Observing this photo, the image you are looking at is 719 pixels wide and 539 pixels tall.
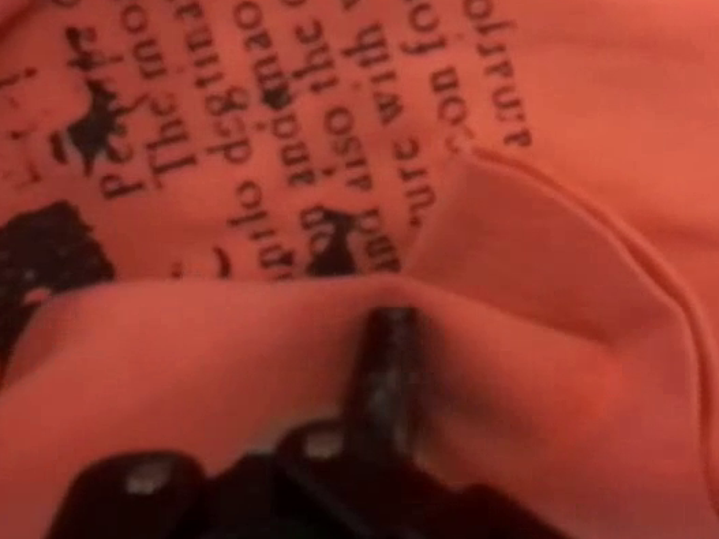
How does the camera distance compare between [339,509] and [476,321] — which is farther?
[476,321]

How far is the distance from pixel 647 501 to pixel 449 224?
53 millimetres

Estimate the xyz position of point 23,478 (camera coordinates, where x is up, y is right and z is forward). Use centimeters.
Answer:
(-3.2, -5.1, 16.3)

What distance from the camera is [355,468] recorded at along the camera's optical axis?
0.372 feet

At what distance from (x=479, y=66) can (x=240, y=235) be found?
0.047 metres

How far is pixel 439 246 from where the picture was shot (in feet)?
0.516

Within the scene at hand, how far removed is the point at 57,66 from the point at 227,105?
2.8 cm

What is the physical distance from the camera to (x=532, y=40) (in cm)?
15.0

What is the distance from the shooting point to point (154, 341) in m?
0.160

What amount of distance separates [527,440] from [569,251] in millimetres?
30

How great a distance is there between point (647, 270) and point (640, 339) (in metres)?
0.011

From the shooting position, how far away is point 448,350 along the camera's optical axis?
154 mm

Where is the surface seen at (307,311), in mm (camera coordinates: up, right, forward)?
(-6, -8, 157)

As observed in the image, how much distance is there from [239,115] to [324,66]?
0.051 feet

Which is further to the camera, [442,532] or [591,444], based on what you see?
[591,444]

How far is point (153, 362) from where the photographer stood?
0.160 metres

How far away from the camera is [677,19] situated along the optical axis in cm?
14.5

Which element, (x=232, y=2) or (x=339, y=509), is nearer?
(x=339, y=509)

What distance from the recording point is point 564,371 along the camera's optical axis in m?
0.152

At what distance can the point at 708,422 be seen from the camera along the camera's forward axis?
14.9cm

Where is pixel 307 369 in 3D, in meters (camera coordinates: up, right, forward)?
(-0.015, -0.008, 0.160)
